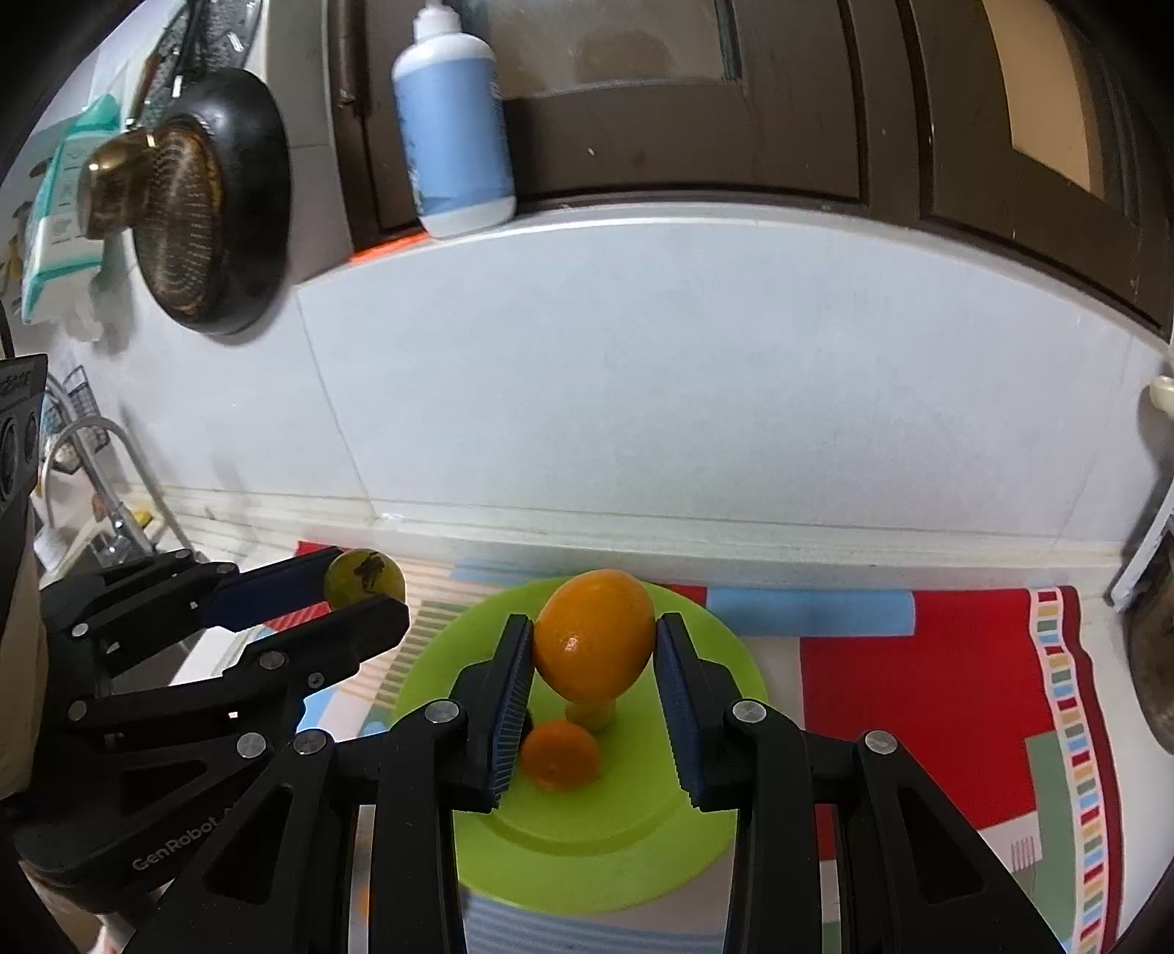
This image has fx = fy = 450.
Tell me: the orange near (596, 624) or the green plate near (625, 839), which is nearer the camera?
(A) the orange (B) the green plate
A
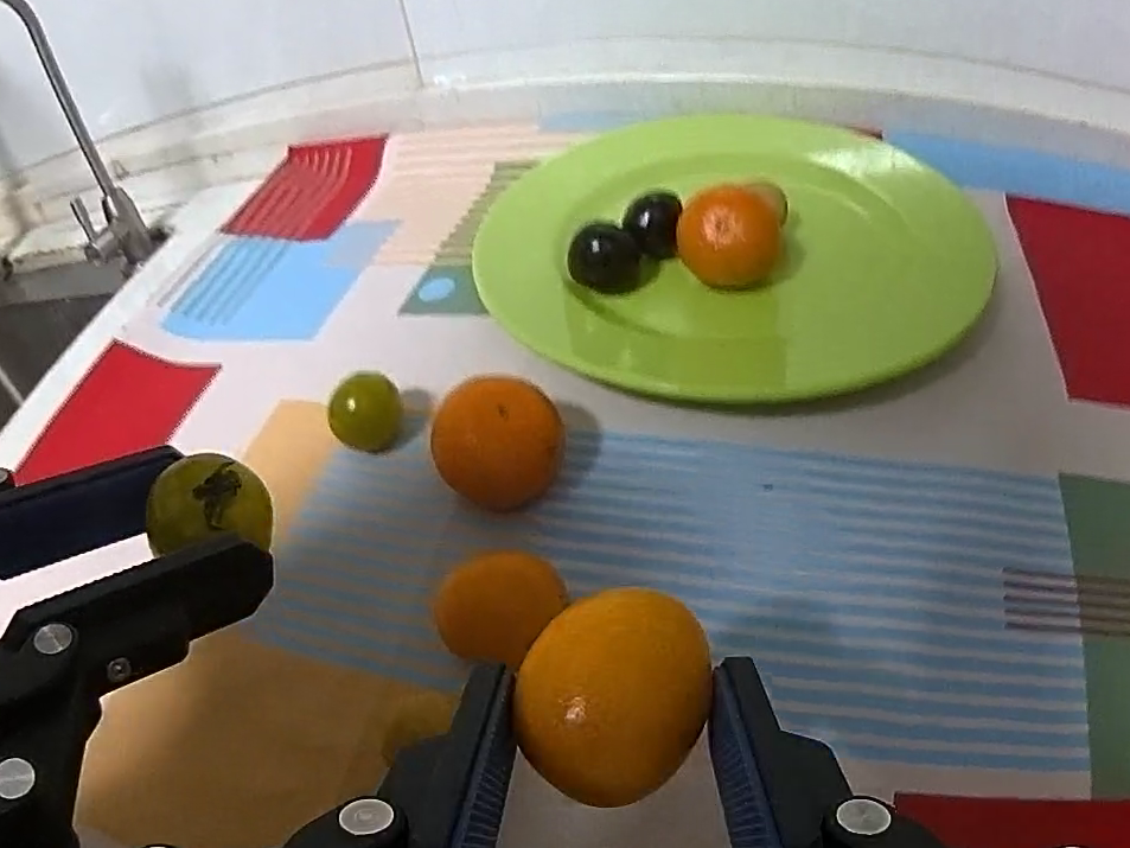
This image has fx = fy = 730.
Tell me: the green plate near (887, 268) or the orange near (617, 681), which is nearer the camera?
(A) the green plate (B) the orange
B
